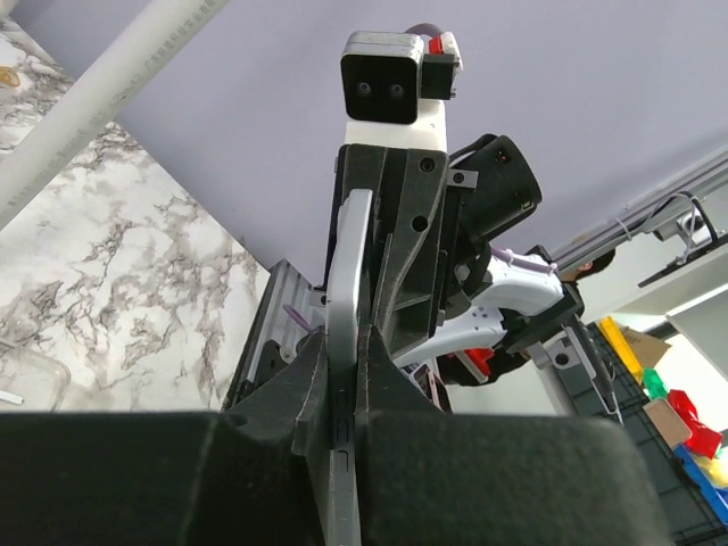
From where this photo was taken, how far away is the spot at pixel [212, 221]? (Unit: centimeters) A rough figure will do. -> ~70 cm
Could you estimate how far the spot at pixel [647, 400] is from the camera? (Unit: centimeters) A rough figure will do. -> ~205 cm
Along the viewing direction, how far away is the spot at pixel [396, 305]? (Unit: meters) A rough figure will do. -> ~0.22 m
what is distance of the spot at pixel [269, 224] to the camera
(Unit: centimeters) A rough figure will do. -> ~76 cm
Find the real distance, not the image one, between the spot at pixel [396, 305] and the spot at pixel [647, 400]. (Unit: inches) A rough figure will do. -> ~91 in
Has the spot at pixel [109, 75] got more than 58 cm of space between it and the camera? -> no
